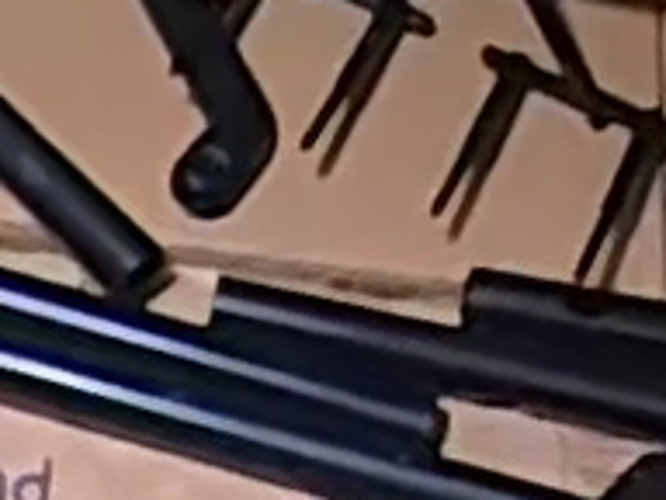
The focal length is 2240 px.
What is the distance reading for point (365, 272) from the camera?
771 millimetres

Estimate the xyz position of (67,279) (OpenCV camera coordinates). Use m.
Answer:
(-0.090, 0.010, 0.755)

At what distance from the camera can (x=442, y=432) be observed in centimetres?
74.5

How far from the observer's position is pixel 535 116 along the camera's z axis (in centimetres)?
79.9

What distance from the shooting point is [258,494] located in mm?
732

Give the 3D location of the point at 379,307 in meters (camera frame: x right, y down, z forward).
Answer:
(0.016, 0.019, 0.768)

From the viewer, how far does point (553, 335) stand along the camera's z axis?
76.2 centimetres

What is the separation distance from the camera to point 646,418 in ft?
2.455

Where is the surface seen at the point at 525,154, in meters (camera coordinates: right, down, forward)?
(0.067, -0.033, 0.791)

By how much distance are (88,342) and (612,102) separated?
208 millimetres

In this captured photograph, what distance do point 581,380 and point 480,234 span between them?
0.060 m

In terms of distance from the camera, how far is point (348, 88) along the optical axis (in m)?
0.799

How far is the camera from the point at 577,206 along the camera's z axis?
0.776m

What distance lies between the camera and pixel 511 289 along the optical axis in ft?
2.514
